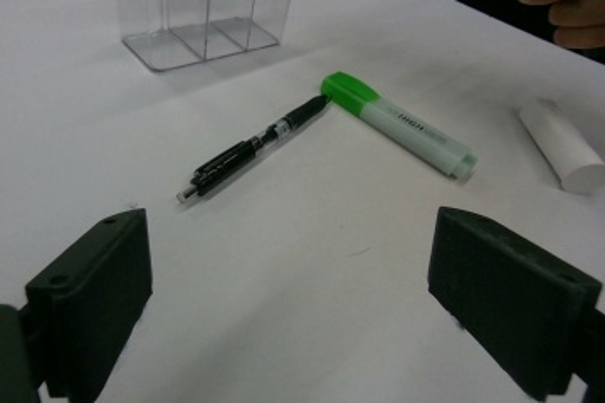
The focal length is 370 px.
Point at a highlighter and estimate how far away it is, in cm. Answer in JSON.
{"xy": [420, 138], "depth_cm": 24.5}
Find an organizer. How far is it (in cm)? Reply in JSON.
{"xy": [182, 32], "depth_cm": 25.6}
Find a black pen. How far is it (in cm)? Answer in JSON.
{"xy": [226, 163], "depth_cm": 20.3}
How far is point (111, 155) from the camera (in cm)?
20.6
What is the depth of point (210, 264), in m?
0.171
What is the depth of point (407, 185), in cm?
23.1
